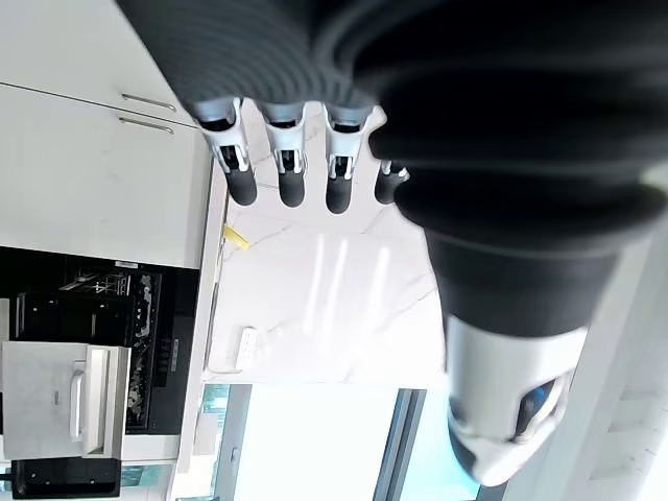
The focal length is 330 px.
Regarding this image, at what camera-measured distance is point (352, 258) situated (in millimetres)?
1502

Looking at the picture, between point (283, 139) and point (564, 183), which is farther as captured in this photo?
point (283, 139)

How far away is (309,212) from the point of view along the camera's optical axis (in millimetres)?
1402

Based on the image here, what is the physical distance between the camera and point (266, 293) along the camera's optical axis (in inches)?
56.04

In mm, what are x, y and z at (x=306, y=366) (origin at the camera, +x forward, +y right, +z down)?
(1559, -149, 470)

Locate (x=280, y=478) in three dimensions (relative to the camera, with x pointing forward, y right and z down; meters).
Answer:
(2.015, -0.351, 1.299)

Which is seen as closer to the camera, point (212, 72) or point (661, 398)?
point (212, 72)

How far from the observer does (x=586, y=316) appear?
0.065 metres

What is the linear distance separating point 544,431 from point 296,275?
1386mm

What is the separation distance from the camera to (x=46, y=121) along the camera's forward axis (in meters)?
0.738

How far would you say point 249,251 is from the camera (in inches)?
53.70

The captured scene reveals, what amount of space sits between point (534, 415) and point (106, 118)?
0.997m

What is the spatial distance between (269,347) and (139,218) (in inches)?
32.72

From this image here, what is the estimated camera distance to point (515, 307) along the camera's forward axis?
2.47 inches

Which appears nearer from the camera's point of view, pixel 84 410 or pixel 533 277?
pixel 533 277

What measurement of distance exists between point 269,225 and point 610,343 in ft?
5.439

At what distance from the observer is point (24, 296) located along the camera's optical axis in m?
0.629
